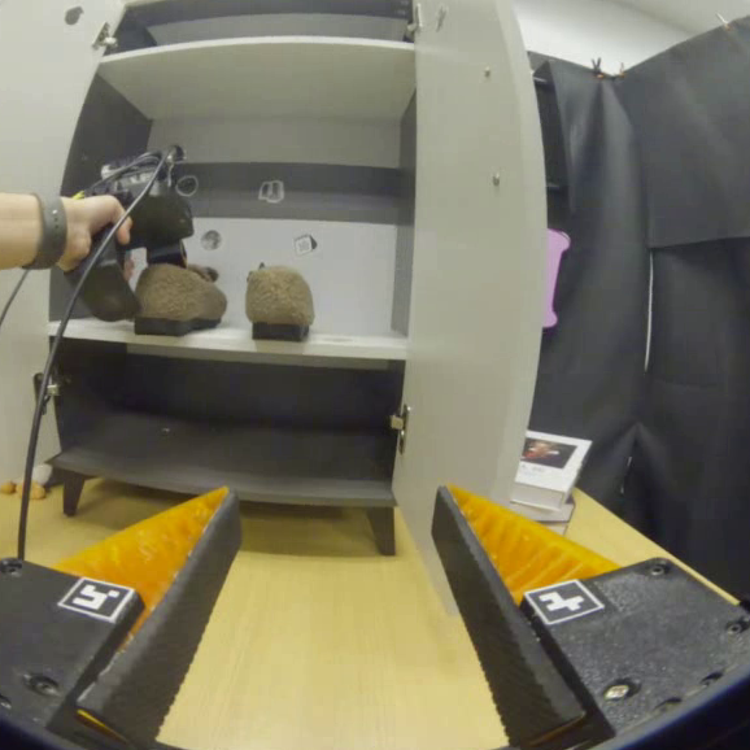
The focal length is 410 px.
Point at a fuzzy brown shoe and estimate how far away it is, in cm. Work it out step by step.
Pixel: (278, 291)
Edges: (245, 301), (313, 304)
Apparent span = sqrt((313 - 245)^2 + (304 - 301)^2) = 68 px
True span: about 7.1 cm
Depth = focal length * true span / apparent span = 410 * 7.1 / 68 = 42.8 cm
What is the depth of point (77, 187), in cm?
47.9
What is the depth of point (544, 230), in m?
0.193
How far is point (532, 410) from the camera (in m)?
0.965
